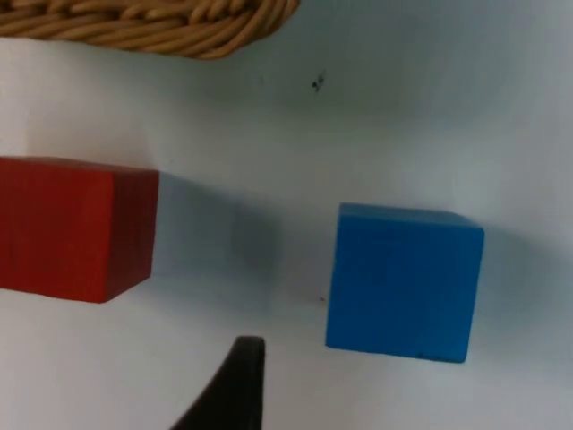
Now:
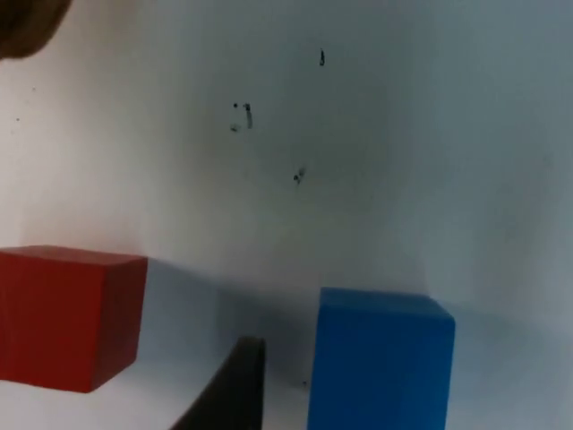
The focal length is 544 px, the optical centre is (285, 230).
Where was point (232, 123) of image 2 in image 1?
hidden
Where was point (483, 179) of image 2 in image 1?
[519, 84]
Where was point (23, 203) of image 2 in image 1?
[27, 113]
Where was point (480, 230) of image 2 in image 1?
[512, 141]
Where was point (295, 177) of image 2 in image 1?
[314, 84]
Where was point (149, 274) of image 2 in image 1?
[160, 188]
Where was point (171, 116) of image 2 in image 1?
hidden
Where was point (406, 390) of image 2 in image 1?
[430, 302]
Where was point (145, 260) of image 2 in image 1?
[156, 173]
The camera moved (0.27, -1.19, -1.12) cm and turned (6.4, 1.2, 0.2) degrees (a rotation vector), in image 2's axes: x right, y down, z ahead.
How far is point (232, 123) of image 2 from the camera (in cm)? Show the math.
Same point in image 1: hidden, so can't triangulate
Depth by eye ≈ 25.3 cm
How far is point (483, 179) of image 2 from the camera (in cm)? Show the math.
Same point in image 1: (519, 84)
Lens distortion: small
With the camera's turn undone = (519, 84) rotated by (-6.4, -1.2, -0.2) degrees = (500, 148)
Parallax in y = 148 - 179 = -31 px
Pixels from centre = 148 - 230 = -82 px
Depth = (focal length × move down - pixels from centre × move ahead) / parallax = (544 × (-1.19) - (-82) × (-1.12)) / (-31) = (-647.36 - 91.84) / (-31) = -739.2 / (-31) = 23.8 cm
